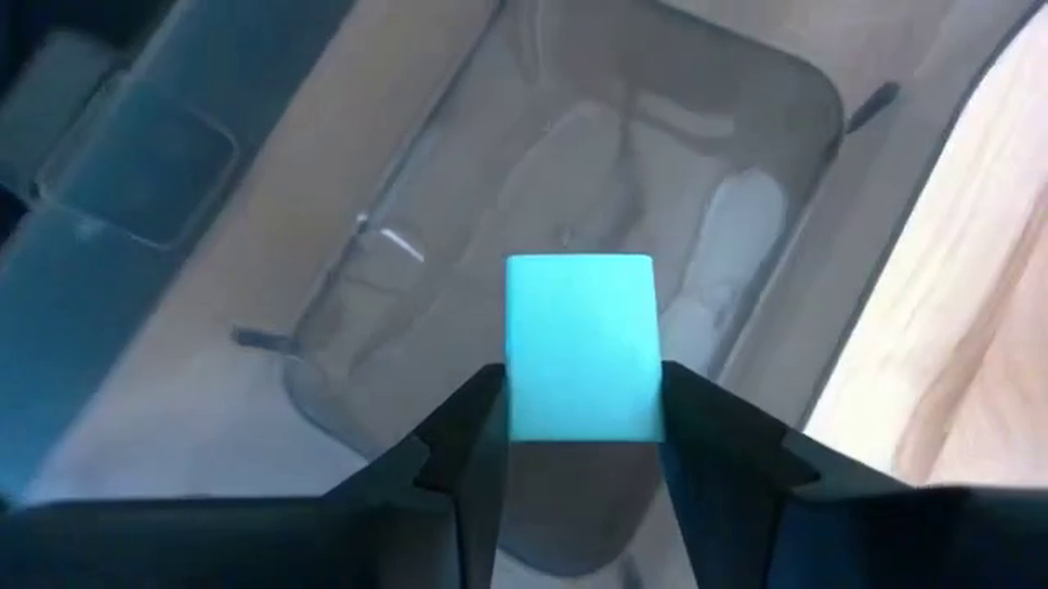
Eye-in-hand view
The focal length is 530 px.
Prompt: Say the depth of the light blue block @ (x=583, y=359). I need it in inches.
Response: Around 3.9 inches.

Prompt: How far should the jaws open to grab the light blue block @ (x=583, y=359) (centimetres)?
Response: About 2.9 centimetres.

